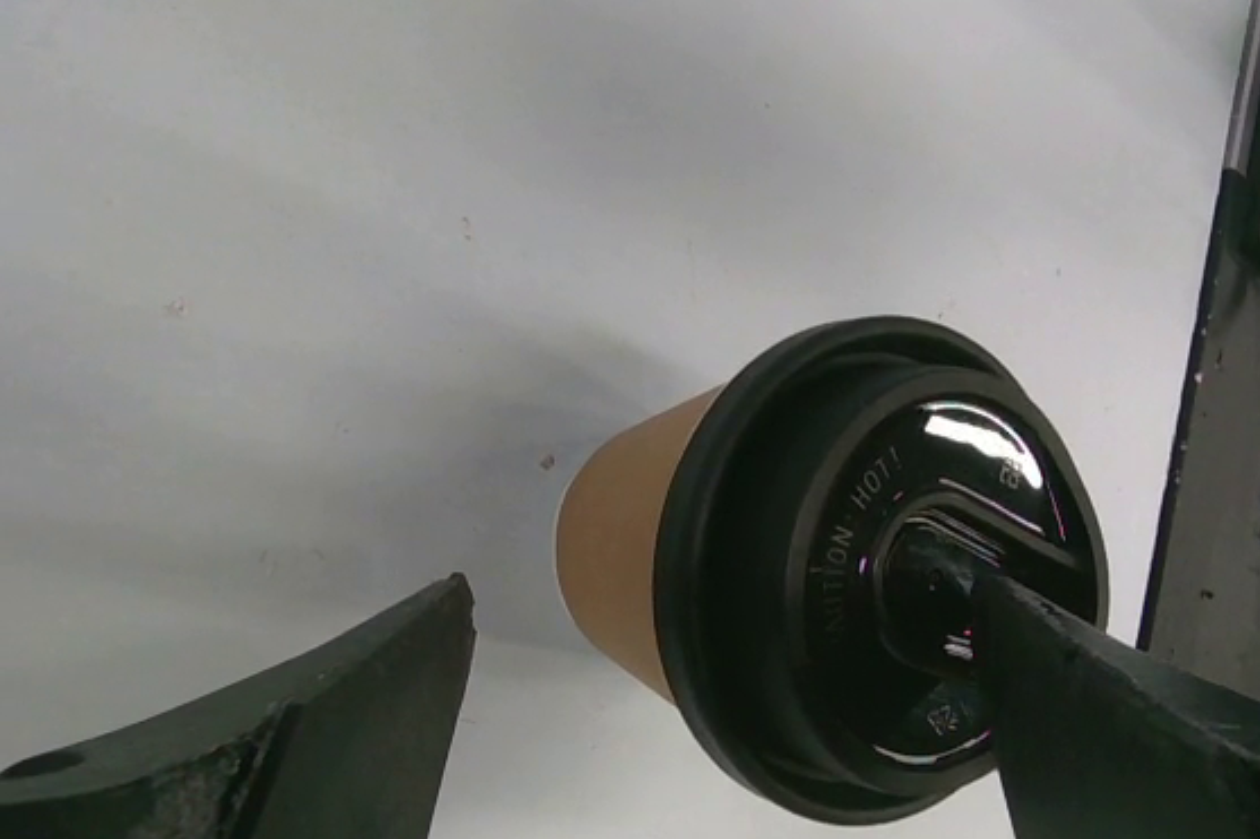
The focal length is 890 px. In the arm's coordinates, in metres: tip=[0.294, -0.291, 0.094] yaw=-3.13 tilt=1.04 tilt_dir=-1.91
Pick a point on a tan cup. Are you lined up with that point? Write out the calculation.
Tan cup: at (611, 509)
Going straight down, the gripper lands at: (716, 597)
Offset right in the image ~ -0.005 m
Offset up in the image ~ 0.016 m
Image right, in the arm's axes = (cos(yaw), sin(yaw)) = (cos(-3.13), sin(-3.13)) = (-1.000, -0.012)
Image up, in the arm's axes = (-sin(yaw), cos(yaw)) = (0.012, -1.000)
Move = offset right * image right + offset up * image up = -0.005 * (-1.000, -0.012) + 0.016 * (0.012, -1.000) = (0.005, -0.016) m
New position = tip + move = (0.294, -0.291) + (0.005, -0.016) = (0.299, -0.307) m
Distance to move = sqrt(0.005**2 + (-0.016)**2) = 0.017 m
Lined up (within 0.02 m)? 0.017 < 0.02, so yes
